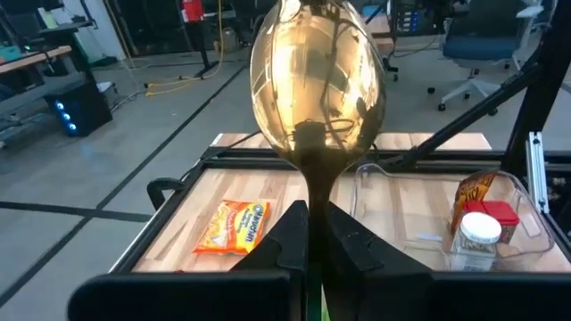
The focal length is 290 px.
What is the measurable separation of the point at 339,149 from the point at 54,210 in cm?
279.1

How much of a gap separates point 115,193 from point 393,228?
2.344 m

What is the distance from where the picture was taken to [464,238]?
0.388 m

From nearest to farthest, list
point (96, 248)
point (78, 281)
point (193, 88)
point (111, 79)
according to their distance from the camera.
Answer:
point (78, 281) → point (96, 248) → point (193, 88) → point (111, 79)

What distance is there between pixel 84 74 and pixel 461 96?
13.798 ft

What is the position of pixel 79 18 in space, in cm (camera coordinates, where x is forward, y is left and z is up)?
(381.7, 277.3, 194.0)

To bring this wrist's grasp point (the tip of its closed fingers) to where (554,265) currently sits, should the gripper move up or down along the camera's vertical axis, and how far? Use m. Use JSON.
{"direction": "down", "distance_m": 0.138}

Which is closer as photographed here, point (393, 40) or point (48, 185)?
point (393, 40)

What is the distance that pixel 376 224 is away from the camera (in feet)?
1.817

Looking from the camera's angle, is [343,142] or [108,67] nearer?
[343,142]

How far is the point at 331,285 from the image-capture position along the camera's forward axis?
0.080 meters

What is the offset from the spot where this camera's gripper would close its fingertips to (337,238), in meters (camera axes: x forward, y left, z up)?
(-0.036, -0.003, 0.000)

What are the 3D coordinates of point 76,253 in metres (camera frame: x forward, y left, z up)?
(1.792, 1.324, -0.567)

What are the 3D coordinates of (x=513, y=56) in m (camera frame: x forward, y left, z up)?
(2.294, -1.817, 0.858)

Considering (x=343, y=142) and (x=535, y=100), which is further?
(x=535, y=100)

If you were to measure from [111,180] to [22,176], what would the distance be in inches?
40.74

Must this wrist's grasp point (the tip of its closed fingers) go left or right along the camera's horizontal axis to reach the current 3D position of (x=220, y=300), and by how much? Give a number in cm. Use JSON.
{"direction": "left", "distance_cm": 1.8}

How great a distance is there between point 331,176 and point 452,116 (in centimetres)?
285.7

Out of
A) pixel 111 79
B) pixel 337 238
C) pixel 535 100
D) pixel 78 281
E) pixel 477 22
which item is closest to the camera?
pixel 337 238

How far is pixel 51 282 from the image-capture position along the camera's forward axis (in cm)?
163.2

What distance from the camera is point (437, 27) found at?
172.7 centimetres

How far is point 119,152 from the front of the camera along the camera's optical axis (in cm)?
285.9

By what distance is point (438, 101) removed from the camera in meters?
2.806

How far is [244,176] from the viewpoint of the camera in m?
0.741

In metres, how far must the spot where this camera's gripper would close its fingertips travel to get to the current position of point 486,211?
0.434

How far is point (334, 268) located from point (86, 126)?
158.69 inches

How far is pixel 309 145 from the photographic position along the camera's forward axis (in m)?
0.091
